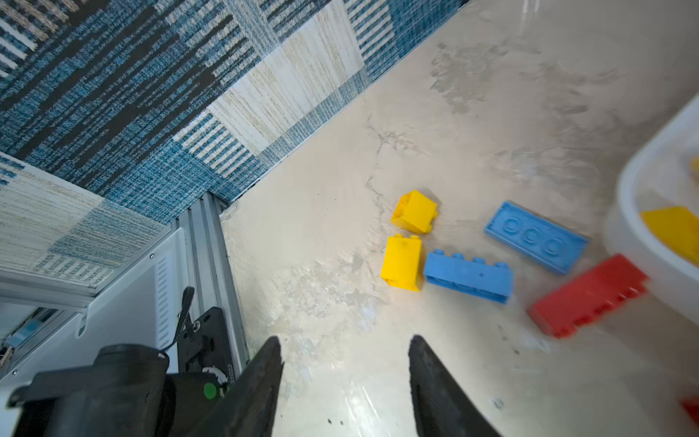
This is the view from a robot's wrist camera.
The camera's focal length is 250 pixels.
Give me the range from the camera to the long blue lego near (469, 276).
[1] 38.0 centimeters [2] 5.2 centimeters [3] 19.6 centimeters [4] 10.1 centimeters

3

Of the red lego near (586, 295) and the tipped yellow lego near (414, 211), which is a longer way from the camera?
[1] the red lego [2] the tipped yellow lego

2

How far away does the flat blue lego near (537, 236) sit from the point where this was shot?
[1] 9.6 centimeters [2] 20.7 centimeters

2

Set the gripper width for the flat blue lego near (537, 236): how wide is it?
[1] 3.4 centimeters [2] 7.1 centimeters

1

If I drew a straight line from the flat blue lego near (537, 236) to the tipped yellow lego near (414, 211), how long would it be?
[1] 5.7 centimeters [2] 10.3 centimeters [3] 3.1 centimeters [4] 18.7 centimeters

2

